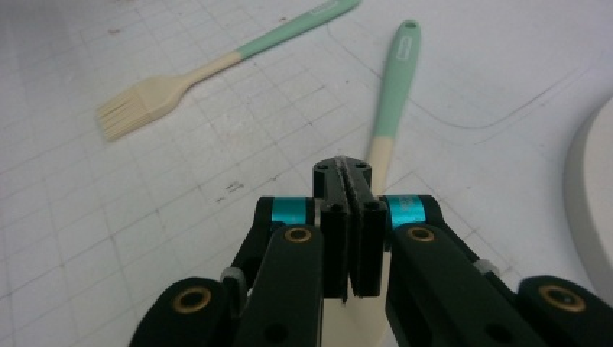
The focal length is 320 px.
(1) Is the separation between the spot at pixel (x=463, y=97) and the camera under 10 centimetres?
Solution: no
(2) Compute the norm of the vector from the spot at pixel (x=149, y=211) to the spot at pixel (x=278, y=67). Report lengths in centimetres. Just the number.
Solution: 12
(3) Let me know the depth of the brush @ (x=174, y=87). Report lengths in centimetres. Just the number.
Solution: 20
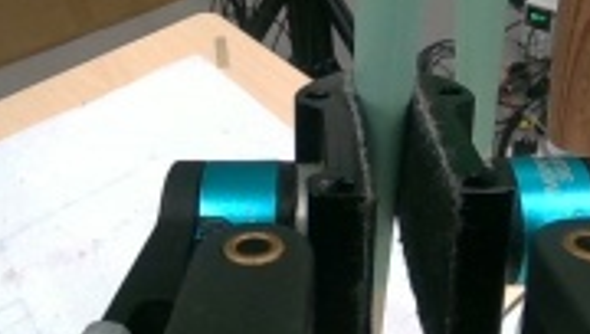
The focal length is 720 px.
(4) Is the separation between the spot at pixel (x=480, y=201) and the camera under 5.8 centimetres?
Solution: no
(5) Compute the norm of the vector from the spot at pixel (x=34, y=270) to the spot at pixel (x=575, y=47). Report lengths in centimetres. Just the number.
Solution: 50
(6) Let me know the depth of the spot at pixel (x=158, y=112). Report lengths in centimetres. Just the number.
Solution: 70
